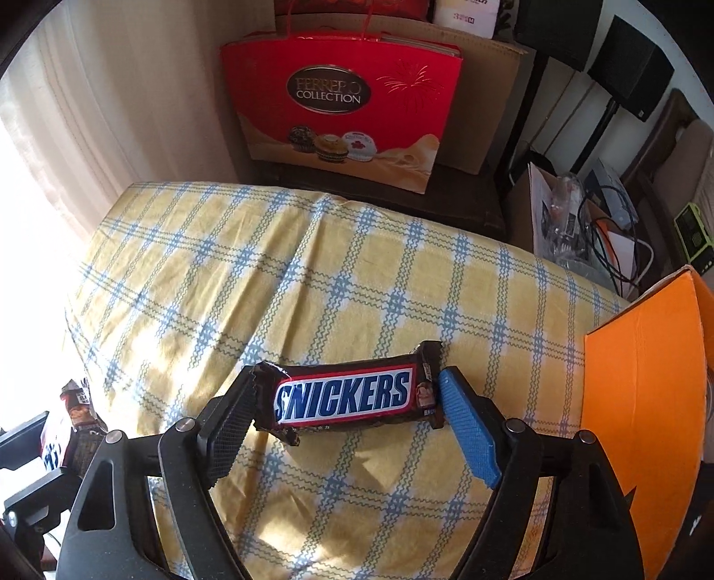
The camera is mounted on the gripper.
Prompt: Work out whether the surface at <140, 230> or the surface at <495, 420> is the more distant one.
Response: I think the surface at <140, 230>.

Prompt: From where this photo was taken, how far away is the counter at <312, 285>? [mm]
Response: It's roughly 138 mm from the lens.

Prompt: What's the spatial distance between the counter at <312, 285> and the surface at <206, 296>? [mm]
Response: Approximately 59 mm.

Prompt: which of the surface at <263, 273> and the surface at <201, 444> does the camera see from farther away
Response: That would be the surface at <263, 273>.

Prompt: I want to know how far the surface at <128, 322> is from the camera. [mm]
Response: 126 mm or so.

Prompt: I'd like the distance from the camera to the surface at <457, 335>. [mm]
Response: Its depth is about 129 mm.

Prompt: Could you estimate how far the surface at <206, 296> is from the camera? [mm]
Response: Approximately 134 mm.

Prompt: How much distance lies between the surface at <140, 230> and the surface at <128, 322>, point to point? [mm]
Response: Best guess: 76 mm.

